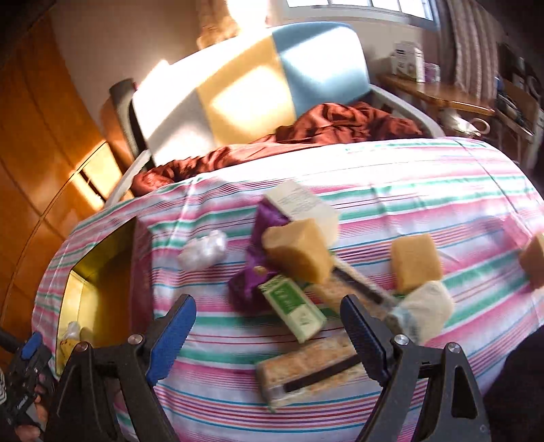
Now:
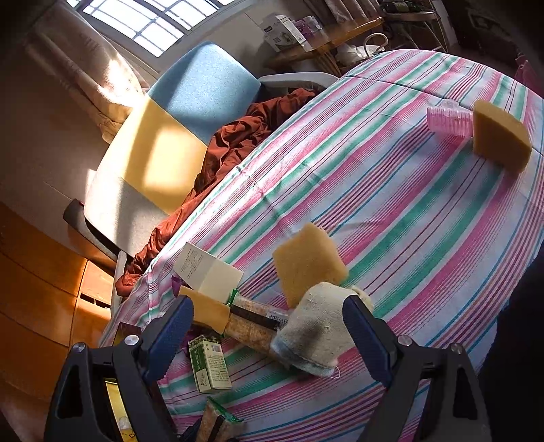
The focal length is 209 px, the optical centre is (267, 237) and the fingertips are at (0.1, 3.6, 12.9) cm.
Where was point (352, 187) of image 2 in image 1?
[446, 227]
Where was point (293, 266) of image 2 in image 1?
[413, 259]
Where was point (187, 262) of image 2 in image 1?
[292, 198]
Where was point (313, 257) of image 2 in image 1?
[429, 260]
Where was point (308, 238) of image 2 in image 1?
[427, 244]
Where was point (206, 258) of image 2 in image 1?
[324, 206]
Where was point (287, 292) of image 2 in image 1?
[400, 277]
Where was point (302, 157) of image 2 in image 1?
[412, 179]
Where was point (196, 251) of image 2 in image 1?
[308, 193]
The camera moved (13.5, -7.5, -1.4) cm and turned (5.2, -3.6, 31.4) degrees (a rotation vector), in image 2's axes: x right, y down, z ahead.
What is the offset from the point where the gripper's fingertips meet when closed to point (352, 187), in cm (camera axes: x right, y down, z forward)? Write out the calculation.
In image 1: (446, 227)
Lens distortion: too large to triangulate
Depth by eye ≈ 22.8 cm
Right of the camera ≈ 10.0 cm
Down from the camera ≈ -6.0 cm
Offset = (right, down, depth) - fingertips = (10.0, -6.0, 22.8) - (0.1, 3.6, 12.9) = (9.9, -9.6, 9.9) cm
Would closing now pinch that exact spot? no
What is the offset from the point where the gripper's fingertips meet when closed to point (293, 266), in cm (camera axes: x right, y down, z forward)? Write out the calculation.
In image 1: (413, 259)
Lens distortion: too large to triangulate
Depth by eye ≈ 18.6 cm
Right of the camera = (x - centre x) × depth / focal length = (293 - 267) × 18.6 / 209 = 2.3 cm
Down from the camera = (y - centre y) × depth / focal length = (266 - 237) × 18.6 / 209 = 2.6 cm
Offset = (right, down, depth) - fingertips = (2.3, 2.6, 18.6) - (0.1, 3.6, 12.9) = (2.2, -1.0, 5.7) cm
Would closing now pinch that exact spot? no
